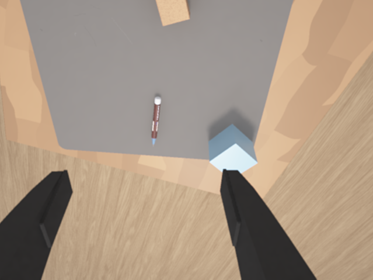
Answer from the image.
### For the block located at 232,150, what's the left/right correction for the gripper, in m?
Probably 0.110 meters to the right.

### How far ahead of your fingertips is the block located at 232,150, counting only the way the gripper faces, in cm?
It's 24.2 centimeters.

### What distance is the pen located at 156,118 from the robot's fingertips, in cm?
Something like 32.1 centimeters.

